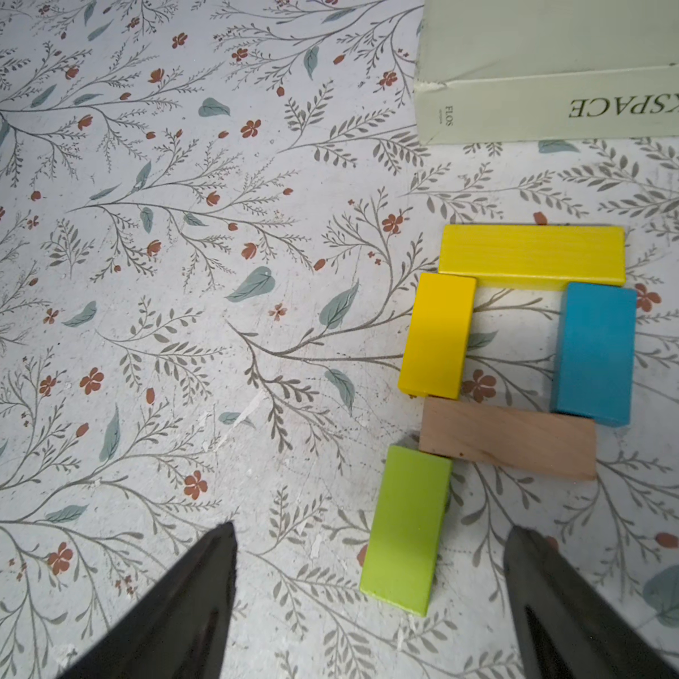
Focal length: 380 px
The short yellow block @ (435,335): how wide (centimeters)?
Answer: 3.0 centimeters
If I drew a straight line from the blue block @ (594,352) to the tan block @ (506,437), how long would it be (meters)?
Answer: 0.055 meters
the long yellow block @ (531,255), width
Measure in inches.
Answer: 1.3 inches
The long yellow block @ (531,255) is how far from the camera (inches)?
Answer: 7.8 inches
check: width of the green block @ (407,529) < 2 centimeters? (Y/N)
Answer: N
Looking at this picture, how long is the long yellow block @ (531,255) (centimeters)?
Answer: 9.0 centimeters
